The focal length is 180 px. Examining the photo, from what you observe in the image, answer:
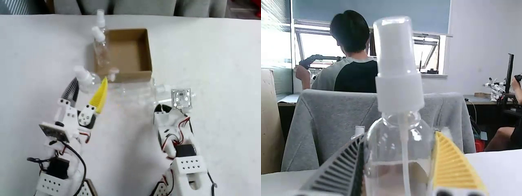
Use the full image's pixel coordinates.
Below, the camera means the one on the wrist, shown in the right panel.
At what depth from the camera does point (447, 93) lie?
54.7 centimetres

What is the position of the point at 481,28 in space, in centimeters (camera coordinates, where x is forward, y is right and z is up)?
(279.3, 136.0, 106.1)

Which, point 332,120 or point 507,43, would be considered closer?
point 332,120

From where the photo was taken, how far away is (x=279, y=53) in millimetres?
1800

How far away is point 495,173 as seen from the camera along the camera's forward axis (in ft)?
1.556

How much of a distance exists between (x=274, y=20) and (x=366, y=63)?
4.690ft

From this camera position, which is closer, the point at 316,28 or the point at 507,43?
the point at 316,28

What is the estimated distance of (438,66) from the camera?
9.142 feet

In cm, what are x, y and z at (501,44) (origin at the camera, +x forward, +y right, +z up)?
(289.7, 172.5, 84.5)

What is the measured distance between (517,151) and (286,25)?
2326 mm

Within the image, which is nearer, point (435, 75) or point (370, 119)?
point (370, 119)

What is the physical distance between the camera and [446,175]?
0.278 ft

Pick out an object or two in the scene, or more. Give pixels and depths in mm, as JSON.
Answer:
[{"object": "bottle", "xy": [397, 163], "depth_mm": 96}]

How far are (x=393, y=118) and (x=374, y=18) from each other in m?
2.481

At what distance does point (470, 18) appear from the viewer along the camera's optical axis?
2.730 m

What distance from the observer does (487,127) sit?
7.499 ft

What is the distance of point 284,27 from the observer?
6.494 ft

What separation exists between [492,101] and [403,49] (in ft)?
8.182
